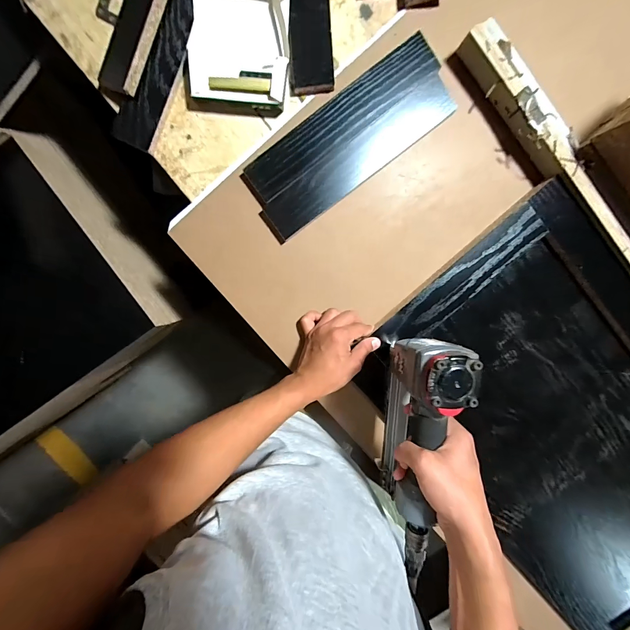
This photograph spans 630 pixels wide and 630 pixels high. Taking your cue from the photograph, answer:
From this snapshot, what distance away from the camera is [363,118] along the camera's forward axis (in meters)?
0.463

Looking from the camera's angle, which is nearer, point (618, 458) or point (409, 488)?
point (409, 488)

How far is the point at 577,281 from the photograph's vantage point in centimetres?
49.2

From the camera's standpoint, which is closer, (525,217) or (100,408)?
(525,217)

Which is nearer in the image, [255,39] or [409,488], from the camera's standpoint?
[409,488]

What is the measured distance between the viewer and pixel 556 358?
512 mm

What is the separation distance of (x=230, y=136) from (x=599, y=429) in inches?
28.26

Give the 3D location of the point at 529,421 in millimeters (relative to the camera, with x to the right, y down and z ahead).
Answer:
(347, 174, 527)

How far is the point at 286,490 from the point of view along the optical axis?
1.053ft

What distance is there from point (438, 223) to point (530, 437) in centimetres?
37.2

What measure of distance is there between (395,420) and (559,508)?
0.352m

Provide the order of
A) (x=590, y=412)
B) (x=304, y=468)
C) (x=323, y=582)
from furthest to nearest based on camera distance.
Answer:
1. (x=590, y=412)
2. (x=304, y=468)
3. (x=323, y=582)

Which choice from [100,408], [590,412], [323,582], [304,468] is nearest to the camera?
[323,582]

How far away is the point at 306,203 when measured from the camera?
0.471 m

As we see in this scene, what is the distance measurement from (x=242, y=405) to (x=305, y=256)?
0.236 m

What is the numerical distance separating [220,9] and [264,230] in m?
0.271

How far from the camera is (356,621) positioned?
20.1 centimetres

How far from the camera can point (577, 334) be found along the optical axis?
0.503 m

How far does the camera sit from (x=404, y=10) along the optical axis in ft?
1.553

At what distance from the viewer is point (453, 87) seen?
1.570 feet

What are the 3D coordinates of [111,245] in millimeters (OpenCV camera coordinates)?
(-401, -135, 648)

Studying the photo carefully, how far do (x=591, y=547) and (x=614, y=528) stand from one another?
0.049 meters

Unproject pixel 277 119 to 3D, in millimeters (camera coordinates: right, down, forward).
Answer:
(-53, -273, 477)
